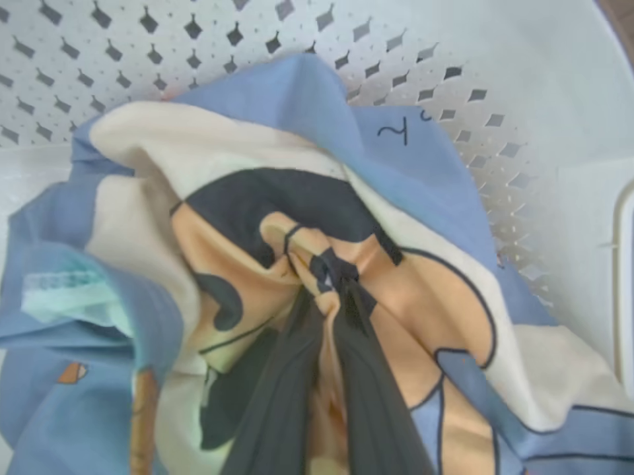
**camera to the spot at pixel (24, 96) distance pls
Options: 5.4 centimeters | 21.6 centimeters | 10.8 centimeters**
10.8 centimeters

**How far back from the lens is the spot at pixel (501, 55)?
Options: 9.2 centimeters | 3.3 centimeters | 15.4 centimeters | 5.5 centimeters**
9.2 centimeters

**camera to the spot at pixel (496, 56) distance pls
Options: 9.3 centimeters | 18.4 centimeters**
9.3 centimeters

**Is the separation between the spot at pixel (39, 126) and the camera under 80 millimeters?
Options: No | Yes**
No

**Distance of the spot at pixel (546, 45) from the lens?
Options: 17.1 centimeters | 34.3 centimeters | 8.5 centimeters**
8.5 centimeters

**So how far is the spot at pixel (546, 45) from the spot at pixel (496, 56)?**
1.3 centimeters

